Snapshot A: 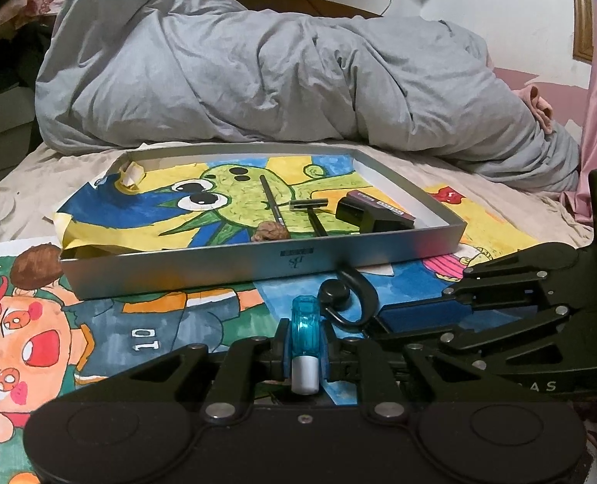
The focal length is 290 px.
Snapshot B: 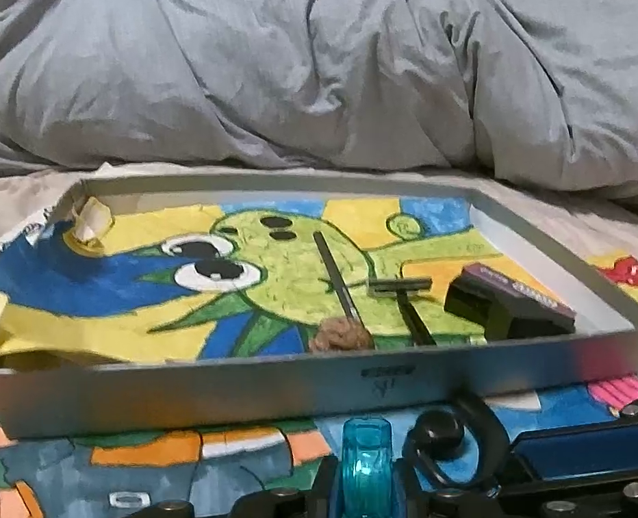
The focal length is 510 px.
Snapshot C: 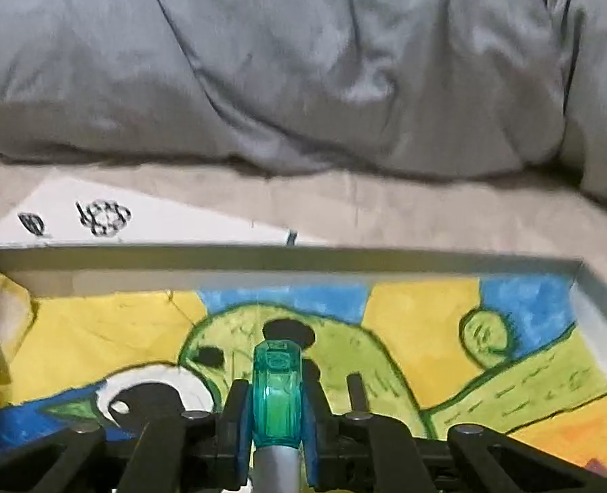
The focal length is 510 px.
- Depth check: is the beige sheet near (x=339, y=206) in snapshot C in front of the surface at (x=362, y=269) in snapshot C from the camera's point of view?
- nope
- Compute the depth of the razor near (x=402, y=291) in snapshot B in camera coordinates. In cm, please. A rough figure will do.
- about 31 centimeters
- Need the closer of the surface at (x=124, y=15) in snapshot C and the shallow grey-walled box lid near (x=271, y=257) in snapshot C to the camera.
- the shallow grey-walled box lid near (x=271, y=257) in snapshot C
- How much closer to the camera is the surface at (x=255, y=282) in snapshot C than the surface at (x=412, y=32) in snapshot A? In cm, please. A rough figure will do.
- 34 centimeters
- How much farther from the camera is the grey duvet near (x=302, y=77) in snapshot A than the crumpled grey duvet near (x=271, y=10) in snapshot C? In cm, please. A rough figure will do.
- 13 centimeters
